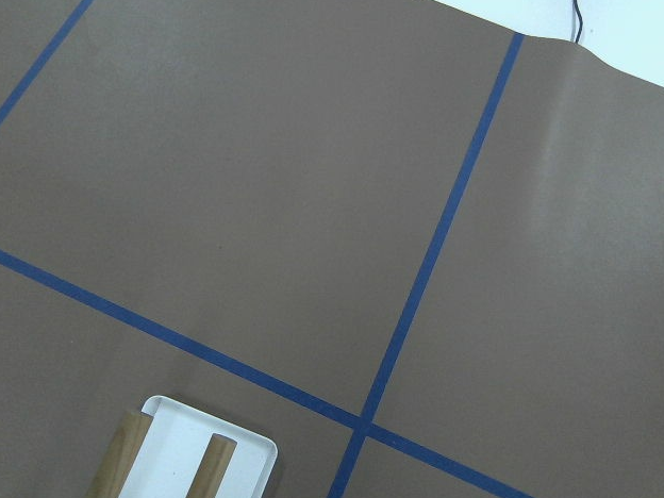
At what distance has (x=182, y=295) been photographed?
0.40 metres

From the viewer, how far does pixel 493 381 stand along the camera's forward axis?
0.39 metres

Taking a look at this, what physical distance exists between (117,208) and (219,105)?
0.13 metres

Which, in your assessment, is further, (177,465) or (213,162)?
(213,162)

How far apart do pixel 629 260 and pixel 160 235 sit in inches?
15.61

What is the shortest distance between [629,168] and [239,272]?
0.36 meters

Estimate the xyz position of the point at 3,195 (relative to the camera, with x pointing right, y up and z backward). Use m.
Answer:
(-0.279, 0.046, -0.421)

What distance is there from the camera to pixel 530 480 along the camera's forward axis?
1.199ft

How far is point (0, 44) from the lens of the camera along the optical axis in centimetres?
46.6

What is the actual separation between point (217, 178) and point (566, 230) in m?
0.30

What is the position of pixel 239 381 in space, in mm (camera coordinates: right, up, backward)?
(-71, -102, -381)

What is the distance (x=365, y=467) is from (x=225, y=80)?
35.4 cm

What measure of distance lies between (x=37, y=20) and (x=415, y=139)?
378 millimetres

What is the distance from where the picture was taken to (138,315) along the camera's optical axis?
39.4 centimetres

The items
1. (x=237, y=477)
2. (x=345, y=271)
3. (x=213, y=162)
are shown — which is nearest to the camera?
(x=237, y=477)

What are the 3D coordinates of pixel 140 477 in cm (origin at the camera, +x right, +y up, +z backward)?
(-13.8, -16.5, -35.8)

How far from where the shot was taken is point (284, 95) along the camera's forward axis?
18.00 inches

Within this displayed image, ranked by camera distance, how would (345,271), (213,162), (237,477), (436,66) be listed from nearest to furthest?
1. (237,477)
2. (345,271)
3. (213,162)
4. (436,66)

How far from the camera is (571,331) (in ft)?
1.31

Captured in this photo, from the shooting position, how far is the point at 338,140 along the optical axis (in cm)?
44.4

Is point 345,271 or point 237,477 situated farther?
point 345,271

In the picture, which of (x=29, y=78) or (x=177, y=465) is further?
(x=29, y=78)

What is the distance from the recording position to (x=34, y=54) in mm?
463
